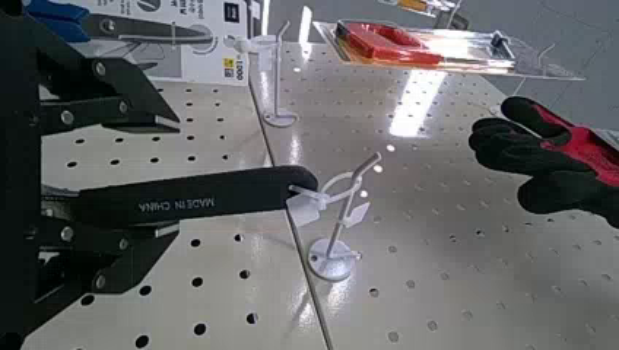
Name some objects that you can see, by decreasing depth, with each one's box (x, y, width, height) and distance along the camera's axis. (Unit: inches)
1. metal pegboard hook: [263, 20, 36, 108]; 13.1 in
2. red packaged tool: [336, 20, 108, 46]; 11.7 in
3. metal pegboard hook: [308, 152, 73, 129]; 8.6 in
4. blue handled scissors: [25, 0, 188, 45]; 8.6 in
5. black and red glove: [469, 98, 150, 130]; 6.5 in

